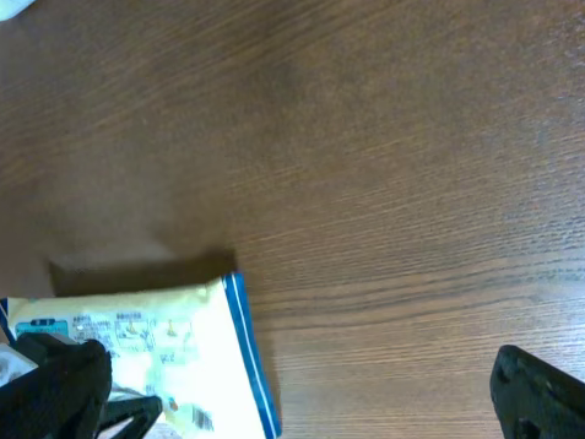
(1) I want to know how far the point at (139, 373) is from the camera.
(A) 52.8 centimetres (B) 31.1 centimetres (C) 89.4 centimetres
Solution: B
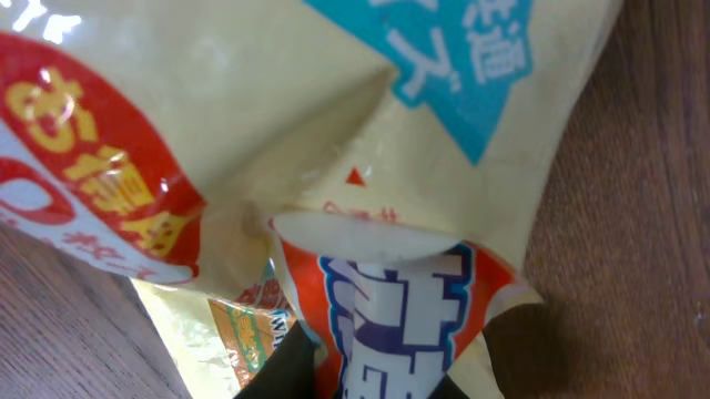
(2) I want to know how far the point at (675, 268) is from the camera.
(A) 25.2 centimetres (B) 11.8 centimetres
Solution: B
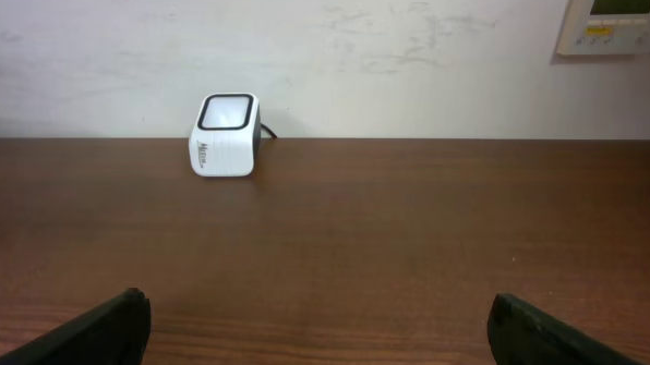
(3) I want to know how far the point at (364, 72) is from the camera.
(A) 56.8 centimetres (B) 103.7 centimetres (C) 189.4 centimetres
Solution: A
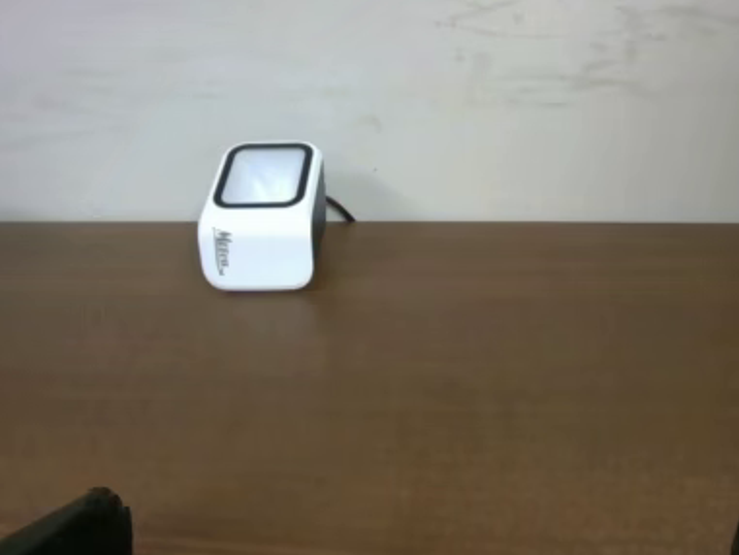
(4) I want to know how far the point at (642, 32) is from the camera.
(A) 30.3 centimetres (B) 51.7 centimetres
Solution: B
